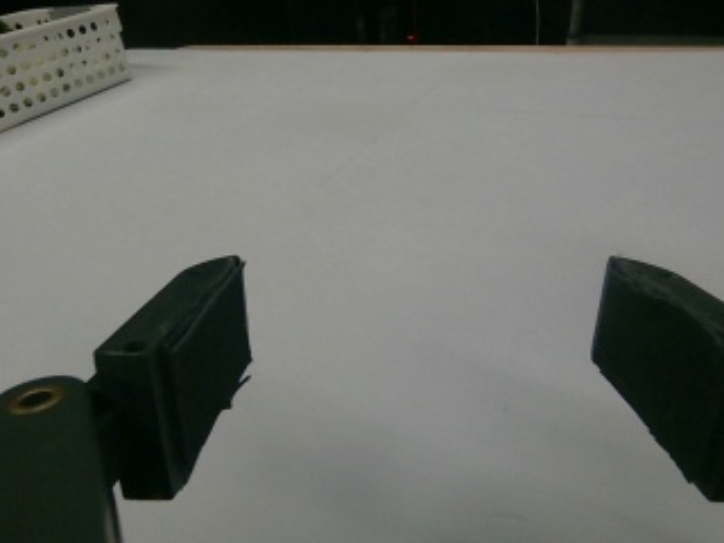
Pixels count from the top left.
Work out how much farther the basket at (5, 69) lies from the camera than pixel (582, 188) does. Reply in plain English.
The depth offset of the basket at (5, 69) relative to pixel (582, 188) is 19.8 centimetres.
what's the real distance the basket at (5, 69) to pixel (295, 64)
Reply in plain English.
The direct distance between the basket at (5, 69) and pixel (295, 64) works out to 26.1 centimetres.
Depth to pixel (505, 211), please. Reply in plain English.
The camera is separated from pixel (505, 211) by 24.5 centimetres.
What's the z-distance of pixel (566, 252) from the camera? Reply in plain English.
The z-distance from the camera to pixel (566, 252) is 21.3 centimetres.
